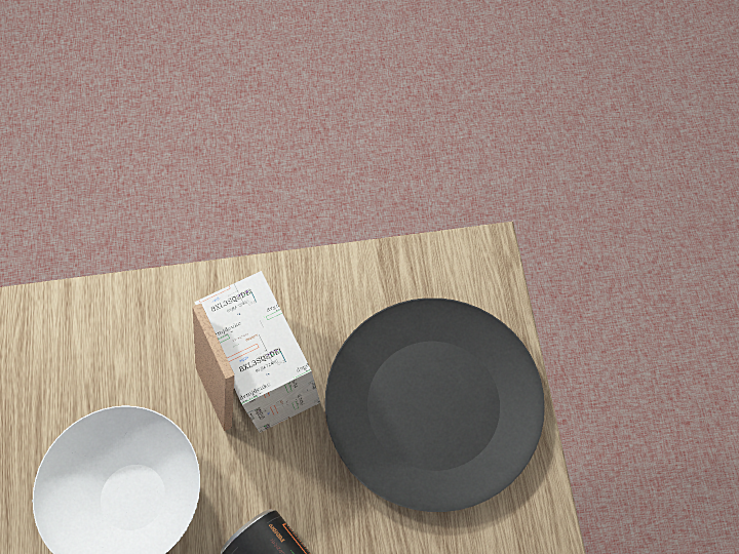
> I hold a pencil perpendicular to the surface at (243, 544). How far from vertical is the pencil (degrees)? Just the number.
14
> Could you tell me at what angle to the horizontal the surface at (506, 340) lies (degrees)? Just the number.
27
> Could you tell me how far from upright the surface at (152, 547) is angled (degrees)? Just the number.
43
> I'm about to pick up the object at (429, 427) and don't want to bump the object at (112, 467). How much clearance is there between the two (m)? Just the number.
0.147
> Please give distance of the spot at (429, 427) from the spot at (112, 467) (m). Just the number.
0.361
